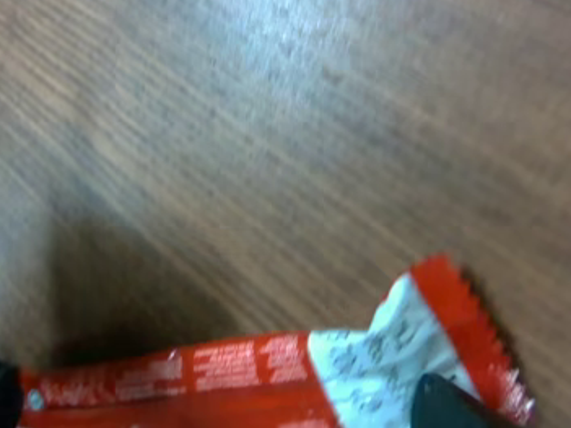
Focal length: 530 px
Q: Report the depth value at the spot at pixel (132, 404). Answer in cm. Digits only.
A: 13
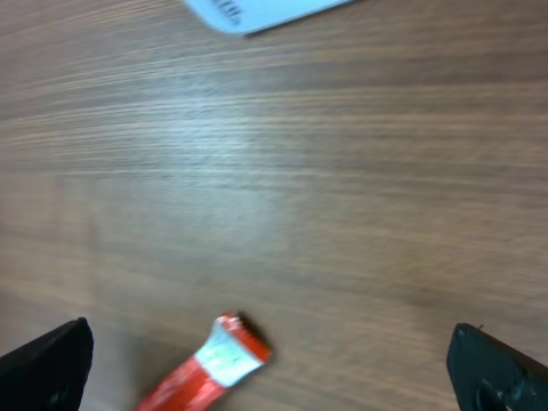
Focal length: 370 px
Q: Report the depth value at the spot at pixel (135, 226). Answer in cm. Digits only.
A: 24
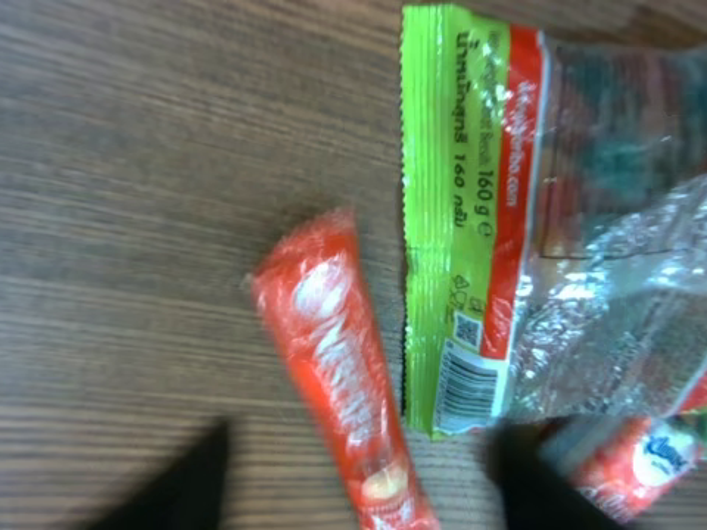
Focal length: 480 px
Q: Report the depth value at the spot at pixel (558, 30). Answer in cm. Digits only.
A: 13
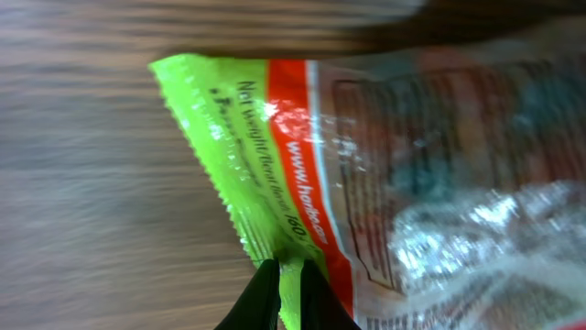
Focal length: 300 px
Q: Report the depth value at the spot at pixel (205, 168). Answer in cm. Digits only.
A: 8
